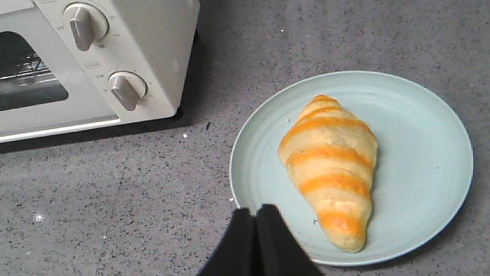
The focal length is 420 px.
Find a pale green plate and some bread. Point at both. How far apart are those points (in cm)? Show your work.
Pale green plate: pixel (423, 172), depth ~ 35.0 cm
Bread: pixel (327, 152), depth ~ 33.4 cm
Difference in the image plane ~ 8.4 cm
Depth difference = 35.0 - 33.4 = 1.6 cm
Distance = sqrt(difference in the image plane**2 + depth difference**2) = sqrt(8.4**2 + 1.6**2) = 8.6 cm
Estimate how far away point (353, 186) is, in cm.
31.9
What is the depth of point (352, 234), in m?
0.306
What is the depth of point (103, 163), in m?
0.456
